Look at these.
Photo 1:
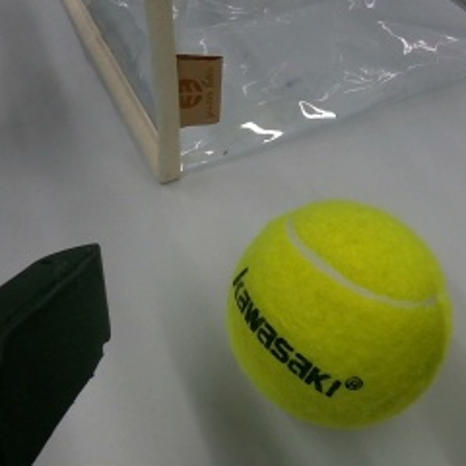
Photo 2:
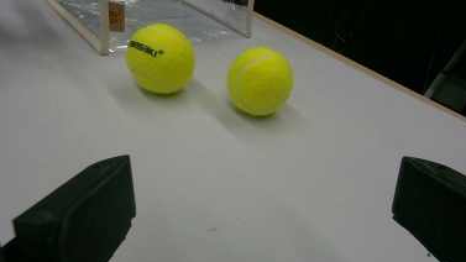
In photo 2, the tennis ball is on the left.
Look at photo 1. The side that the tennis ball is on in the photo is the right.
